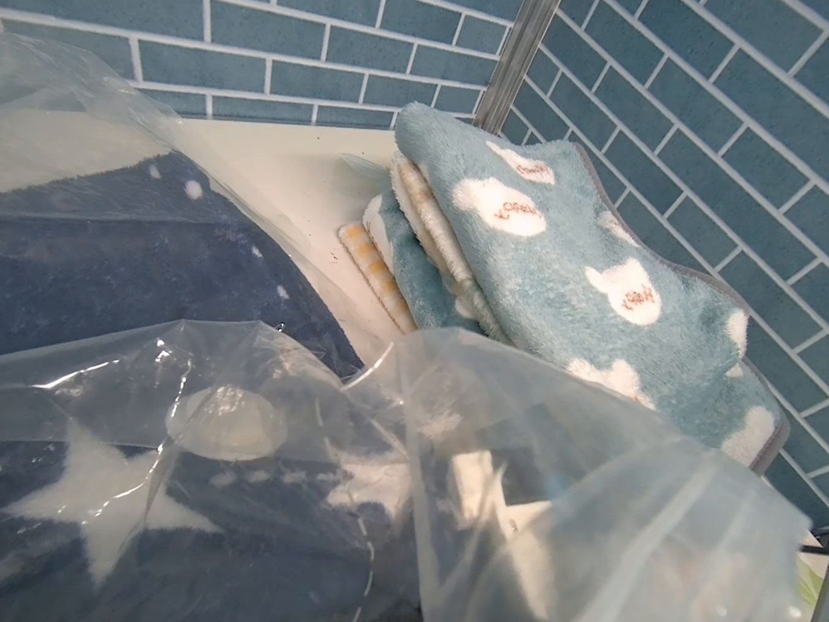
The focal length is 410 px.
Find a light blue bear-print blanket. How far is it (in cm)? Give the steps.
Position in the image: (626, 318)
Edge pixels: (401, 111), (773, 456)
Size in the image = √((773 - 401)² + (456 - 111)²) = 507 px
Actual size ≈ 37.0 cm
Depth = focal length · actual size / size in the image = 410 · 37.0 / 507 = 29.9 cm
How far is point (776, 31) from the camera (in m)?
0.413
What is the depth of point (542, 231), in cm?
30.3
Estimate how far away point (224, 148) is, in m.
0.401
